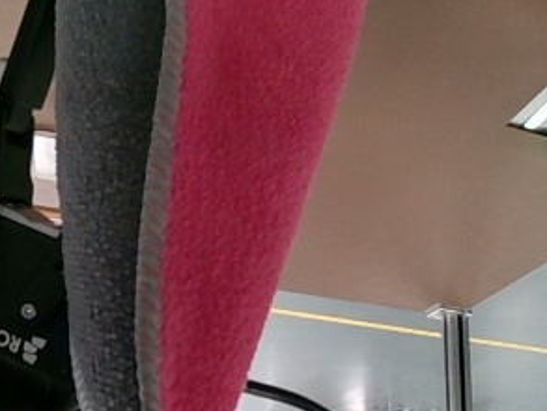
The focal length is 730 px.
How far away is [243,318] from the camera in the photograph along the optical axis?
161mm

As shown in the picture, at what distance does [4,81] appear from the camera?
31.9cm

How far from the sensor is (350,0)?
0.183 m

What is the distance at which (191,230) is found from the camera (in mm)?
158

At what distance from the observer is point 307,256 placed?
117.2cm

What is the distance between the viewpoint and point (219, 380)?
0.511 feet

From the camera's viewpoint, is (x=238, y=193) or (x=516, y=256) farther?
(x=516, y=256)

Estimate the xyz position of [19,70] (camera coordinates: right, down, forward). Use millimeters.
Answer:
(-114, -60, 321)

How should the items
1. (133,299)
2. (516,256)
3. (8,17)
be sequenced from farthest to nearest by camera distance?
(516,256), (8,17), (133,299)

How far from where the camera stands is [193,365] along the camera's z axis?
15.4cm

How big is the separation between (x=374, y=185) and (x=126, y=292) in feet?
2.736

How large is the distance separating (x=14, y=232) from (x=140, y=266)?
0.162 metres

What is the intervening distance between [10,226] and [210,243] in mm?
168

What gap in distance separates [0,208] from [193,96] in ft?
0.554

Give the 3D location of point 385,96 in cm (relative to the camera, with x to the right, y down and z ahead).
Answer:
(11.8, -11.5, 80.6)

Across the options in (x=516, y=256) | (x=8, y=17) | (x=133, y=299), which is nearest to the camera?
(x=133, y=299)

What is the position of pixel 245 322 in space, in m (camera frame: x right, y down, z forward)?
(-0.006, 0.026, 0.161)

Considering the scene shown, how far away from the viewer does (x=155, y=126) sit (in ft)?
0.530

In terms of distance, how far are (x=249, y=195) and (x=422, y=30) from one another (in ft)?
1.955

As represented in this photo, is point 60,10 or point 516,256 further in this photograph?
point 516,256

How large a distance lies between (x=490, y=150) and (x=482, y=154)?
11mm

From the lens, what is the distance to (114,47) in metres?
0.165

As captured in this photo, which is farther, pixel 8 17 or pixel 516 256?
pixel 516 256
